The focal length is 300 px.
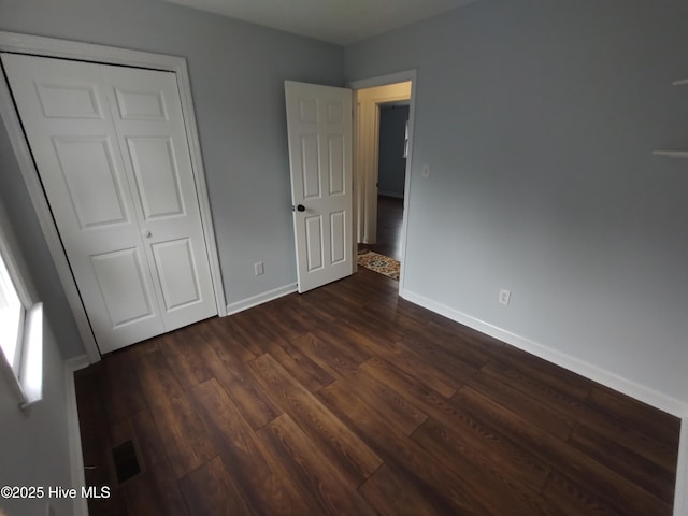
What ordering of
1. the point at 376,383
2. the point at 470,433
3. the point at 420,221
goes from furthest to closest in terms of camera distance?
the point at 420,221 > the point at 376,383 > the point at 470,433

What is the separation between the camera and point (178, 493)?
53.4 inches

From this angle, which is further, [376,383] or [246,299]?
[246,299]

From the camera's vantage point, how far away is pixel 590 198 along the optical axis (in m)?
1.82

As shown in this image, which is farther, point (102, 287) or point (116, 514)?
point (102, 287)

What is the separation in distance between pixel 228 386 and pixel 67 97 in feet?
6.54

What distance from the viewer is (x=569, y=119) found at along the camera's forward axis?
1812 millimetres

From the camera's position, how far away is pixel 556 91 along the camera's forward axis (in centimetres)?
183

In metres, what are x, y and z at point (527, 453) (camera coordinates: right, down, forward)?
(0.93, 0.99, 1.54)

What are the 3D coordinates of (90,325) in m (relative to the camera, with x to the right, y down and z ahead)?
(-1.77, 0.47, 2.12)

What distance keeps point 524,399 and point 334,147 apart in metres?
2.57

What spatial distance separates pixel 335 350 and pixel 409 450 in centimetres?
90

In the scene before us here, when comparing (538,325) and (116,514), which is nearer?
(116,514)

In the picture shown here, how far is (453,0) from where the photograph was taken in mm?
1987

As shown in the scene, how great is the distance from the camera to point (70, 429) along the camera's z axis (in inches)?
61.4

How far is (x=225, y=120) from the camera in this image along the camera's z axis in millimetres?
2389

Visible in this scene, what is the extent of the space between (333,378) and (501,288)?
57.3 inches

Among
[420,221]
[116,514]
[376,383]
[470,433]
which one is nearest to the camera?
[116,514]

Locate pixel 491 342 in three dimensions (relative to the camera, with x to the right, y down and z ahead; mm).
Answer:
(1174, 670, 2404)

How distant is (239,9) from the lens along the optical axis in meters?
2.10

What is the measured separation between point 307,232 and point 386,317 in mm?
1131

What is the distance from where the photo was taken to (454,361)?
220cm

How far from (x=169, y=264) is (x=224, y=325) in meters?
0.67
